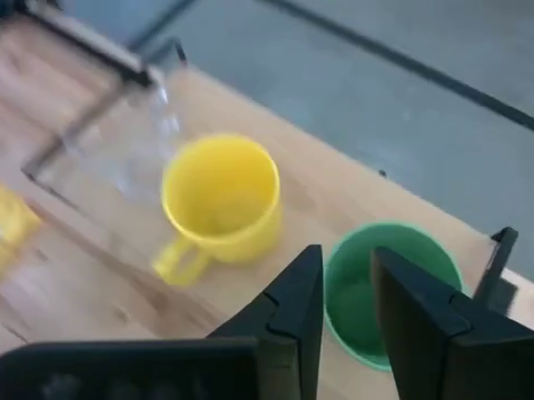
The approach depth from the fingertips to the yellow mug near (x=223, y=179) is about 21 centimeters.
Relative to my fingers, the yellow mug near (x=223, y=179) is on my left.
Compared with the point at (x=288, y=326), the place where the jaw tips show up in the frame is higher.
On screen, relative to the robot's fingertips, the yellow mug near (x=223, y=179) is higher.
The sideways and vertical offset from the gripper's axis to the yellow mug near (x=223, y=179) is 10 centimeters left and 4 centimeters down.
